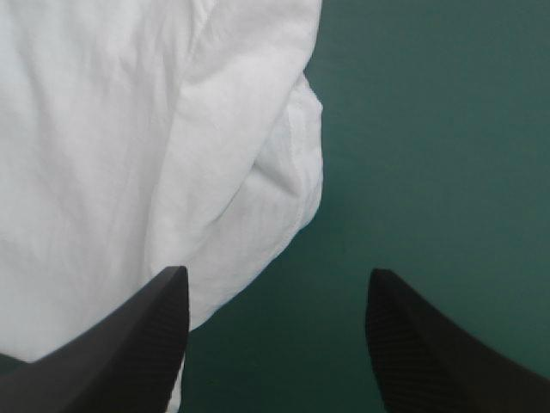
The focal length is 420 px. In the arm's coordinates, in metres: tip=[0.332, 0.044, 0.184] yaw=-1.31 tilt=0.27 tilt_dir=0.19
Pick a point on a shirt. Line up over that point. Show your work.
Shirt: pixel (104, 128)
Spot straight below the gripper: (273, 239)
Error right in the picture ≈ -0.085 m
Error up in the picture ≈ 0.052 m
Picture right, in the arm's axes = (cos(yaw), sin(yaw)) = (cos(-1.31), sin(-1.31)) = (0.258, -0.966)
Picture up, in the arm's axes = (-sin(yaw), cos(yaw)) = (0.966, 0.258)
Move = error right × picture right + error up × picture up = -0.085 × (0.258, -0.966) + 0.052 × (0.966, 0.258) = (0.028, 0.096) m
Goal = tip + move = (0.332, 0.044) + (0.028, 0.096) = (0.360, 0.140) m
Distance to move = √(0.028² + 0.096²) = 0.100 m
Lined up before moving (within 0.02 m)? 0.100 ≥ 0.02, so no
